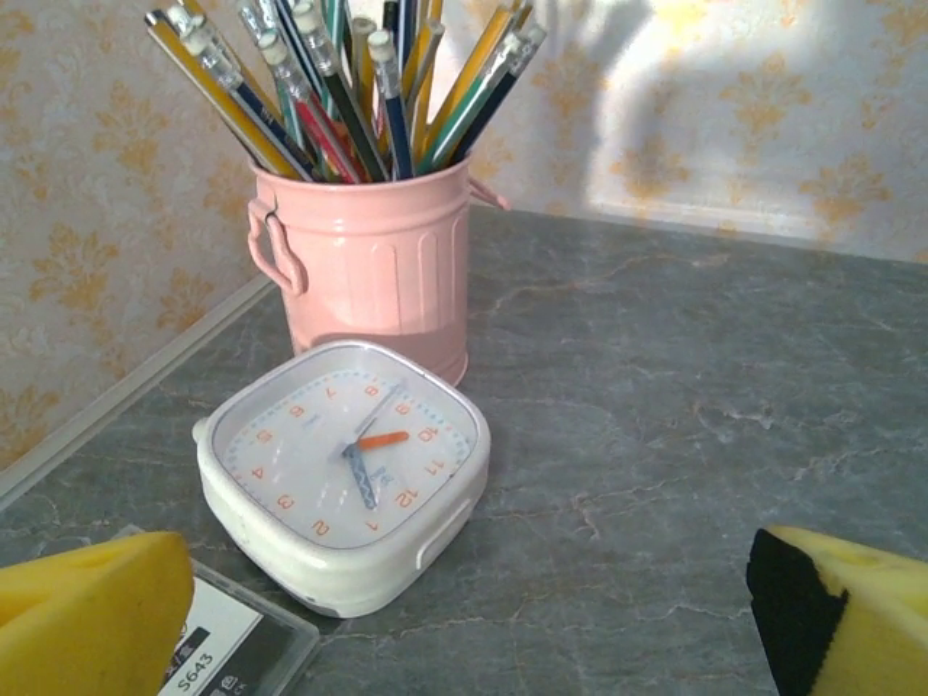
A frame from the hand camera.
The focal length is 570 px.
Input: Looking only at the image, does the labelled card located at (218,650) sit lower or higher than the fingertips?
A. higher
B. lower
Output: B
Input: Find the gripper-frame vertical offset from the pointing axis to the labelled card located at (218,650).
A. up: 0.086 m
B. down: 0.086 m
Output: B
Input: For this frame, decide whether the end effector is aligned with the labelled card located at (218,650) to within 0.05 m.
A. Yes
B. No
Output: B
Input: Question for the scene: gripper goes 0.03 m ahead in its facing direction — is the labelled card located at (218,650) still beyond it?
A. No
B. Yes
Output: B
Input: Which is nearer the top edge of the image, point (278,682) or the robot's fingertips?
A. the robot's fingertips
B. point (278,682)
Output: A
